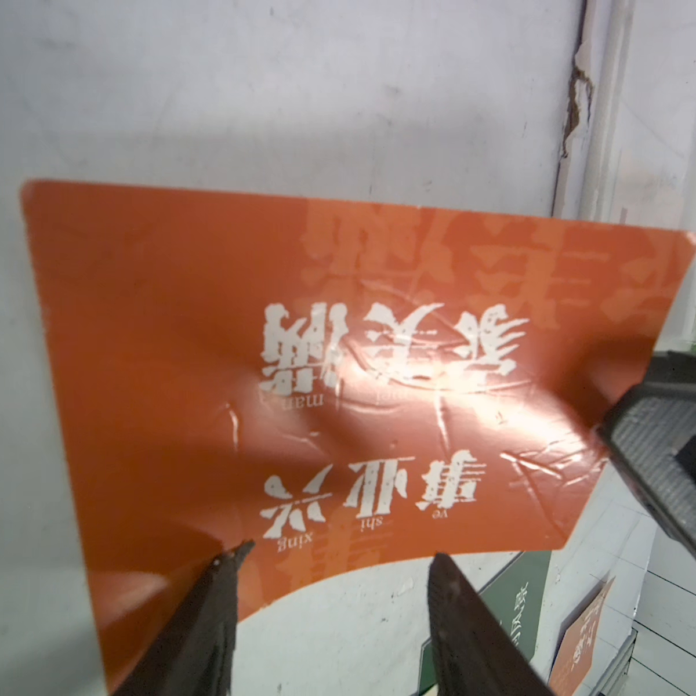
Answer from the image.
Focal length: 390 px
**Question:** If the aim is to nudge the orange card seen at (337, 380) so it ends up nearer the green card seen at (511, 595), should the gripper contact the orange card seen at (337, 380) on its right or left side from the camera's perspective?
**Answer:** Left.

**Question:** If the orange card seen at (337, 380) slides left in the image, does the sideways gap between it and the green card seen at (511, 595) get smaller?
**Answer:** No.

